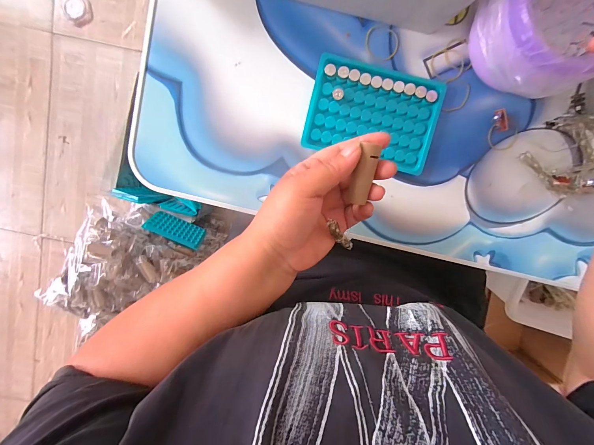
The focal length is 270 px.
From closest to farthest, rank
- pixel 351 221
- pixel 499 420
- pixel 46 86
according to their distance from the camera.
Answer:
pixel 499 420 → pixel 351 221 → pixel 46 86

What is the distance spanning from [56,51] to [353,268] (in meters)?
1.05

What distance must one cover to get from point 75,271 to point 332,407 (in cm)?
62.1

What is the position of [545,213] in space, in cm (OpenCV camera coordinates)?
(27.6, -1.0, 29.6)

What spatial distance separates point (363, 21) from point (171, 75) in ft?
0.67

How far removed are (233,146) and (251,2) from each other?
0.14 metres

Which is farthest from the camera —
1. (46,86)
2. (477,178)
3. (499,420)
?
(46,86)

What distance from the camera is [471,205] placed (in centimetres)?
29.6

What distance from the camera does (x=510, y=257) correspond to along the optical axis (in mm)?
301

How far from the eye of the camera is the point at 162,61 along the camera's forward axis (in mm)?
278

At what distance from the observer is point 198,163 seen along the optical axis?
29.0cm

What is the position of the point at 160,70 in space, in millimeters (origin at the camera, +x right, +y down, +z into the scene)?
(-142, -159, 279)

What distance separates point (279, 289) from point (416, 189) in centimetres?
18.7

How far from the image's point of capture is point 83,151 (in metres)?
0.81

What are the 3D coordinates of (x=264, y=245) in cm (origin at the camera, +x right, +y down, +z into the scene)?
(-2.5, 1.8, 20.5)

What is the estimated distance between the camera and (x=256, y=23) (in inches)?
10.79

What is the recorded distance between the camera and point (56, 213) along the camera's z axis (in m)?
0.83

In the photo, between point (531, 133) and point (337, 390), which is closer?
point (337, 390)

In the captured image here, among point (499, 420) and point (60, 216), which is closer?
point (499, 420)

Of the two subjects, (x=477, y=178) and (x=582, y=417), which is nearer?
(x=582, y=417)

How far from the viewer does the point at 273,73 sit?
11.05 inches

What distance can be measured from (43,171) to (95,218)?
1.456 feet

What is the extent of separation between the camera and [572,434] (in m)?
0.17
